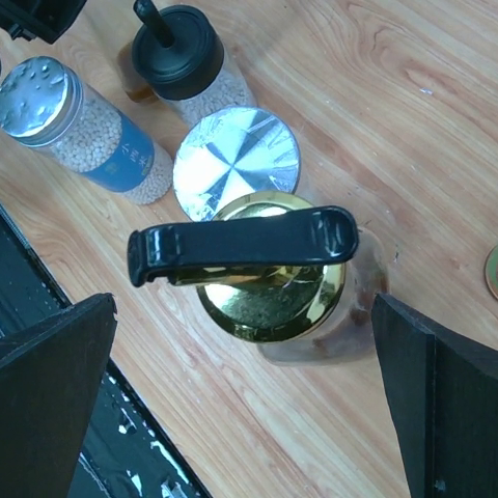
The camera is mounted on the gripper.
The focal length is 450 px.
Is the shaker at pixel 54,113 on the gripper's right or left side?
The shaker at pixel 54,113 lies to the gripper's left.
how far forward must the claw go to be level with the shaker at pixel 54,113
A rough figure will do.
To be level with the shaker at pixel 54,113, the gripper must still advance 16 cm.
